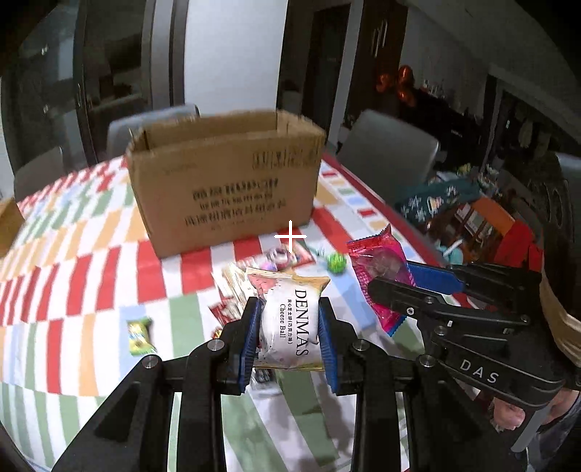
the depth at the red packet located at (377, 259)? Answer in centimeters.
14.1cm

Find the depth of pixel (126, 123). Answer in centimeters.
54.7cm

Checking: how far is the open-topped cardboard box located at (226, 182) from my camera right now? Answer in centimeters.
23.4cm

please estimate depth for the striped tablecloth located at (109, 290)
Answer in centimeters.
22.3cm

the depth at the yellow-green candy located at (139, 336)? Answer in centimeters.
18.3cm

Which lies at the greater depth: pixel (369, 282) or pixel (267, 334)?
pixel (369, 282)

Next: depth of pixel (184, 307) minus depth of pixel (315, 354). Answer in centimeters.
12.5cm

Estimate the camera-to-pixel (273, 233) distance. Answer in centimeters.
32.9cm

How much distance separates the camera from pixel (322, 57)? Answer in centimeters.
224.8cm

